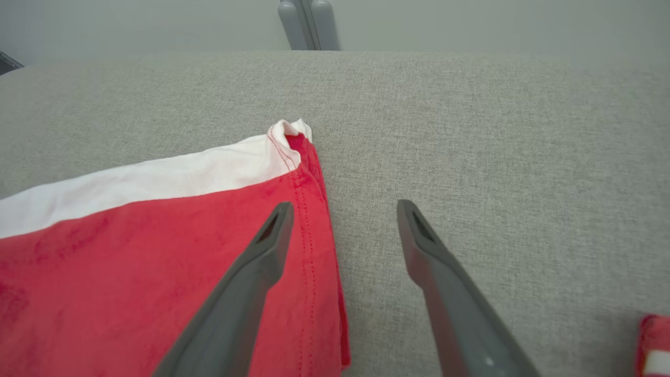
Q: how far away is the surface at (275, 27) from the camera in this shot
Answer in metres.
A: 0.535 metres
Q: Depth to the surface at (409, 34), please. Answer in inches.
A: 19.4 inches
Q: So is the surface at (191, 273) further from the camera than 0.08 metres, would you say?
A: Yes
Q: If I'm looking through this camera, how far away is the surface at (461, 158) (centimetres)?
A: 16.4 centimetres
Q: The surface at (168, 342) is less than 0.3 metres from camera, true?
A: Yes
